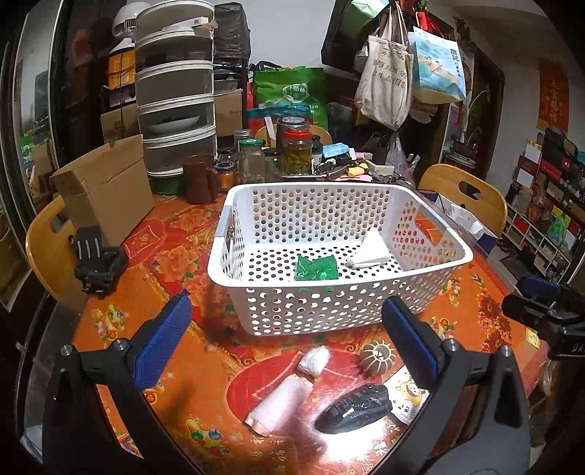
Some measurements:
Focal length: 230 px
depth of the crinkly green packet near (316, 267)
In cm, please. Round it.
I'd estimate 34 cm.
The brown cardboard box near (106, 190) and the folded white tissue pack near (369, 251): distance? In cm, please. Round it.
Roughly 51 cm in a straight line.
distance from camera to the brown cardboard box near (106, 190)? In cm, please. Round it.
33 cm, roughly.
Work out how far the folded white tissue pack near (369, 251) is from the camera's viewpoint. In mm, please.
That's 355 mm.
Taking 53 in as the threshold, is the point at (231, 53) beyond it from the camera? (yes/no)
No
